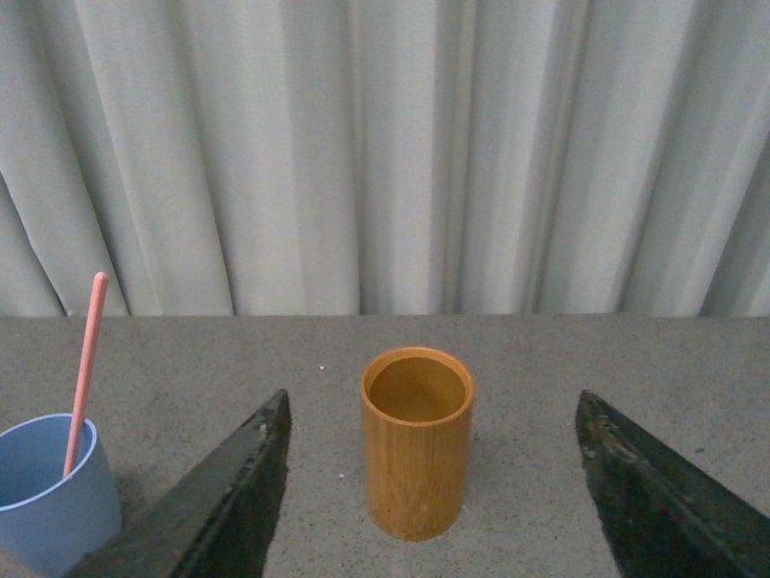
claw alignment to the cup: 21.1 centimeters left, 18.2 centimeters down.
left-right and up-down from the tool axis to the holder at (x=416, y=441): 1.2 centimeters right, 16.7 centimeters down.
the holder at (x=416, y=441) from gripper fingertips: 22.1 centimeters.
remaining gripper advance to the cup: 11.4 centimeters.
